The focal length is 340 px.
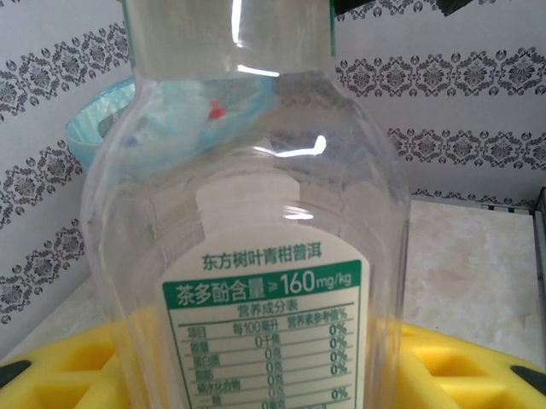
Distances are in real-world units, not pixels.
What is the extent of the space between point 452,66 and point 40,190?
707 millimetres

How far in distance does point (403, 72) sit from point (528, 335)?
1.397 ft

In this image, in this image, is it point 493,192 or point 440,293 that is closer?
point 440,293

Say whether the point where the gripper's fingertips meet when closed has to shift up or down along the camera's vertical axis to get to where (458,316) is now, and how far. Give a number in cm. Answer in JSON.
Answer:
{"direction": "down", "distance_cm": 10.8}

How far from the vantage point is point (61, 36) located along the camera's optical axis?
0.559m

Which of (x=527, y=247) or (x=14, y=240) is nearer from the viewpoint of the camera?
(x=527, y=247)

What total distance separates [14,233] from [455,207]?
744mm

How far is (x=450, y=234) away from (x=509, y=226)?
0.090 meters

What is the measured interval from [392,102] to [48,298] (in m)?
0.713

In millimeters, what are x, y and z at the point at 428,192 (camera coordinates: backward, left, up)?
(-684, -330, 31)

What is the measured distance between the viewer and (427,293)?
468mm

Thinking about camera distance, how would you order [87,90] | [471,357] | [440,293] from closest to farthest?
[471,357], [440,293], [87,90]

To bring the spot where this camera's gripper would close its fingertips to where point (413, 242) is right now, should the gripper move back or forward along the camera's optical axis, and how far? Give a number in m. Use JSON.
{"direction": "forward", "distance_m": 0.452}

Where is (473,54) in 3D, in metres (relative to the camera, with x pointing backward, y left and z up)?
(-0.506, -0.314, 0.232)

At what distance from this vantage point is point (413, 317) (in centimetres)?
44.5

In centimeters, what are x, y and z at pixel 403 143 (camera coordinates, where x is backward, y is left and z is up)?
(-64.5, -26.4, 12.3)

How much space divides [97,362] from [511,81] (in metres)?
0.637

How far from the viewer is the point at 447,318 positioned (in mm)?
434

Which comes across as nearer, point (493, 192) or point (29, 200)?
point (29, 200)

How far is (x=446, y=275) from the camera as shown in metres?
0.484

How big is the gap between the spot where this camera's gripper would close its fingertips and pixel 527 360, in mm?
430

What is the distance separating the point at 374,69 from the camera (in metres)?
0.585

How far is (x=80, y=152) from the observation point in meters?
0.371

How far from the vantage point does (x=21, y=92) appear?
51.9 cm

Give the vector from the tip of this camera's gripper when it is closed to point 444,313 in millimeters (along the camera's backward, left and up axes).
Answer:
(-346, -233, -106)

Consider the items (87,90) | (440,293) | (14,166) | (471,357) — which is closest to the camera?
(471,357)

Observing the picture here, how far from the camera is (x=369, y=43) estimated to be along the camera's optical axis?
56.2cm
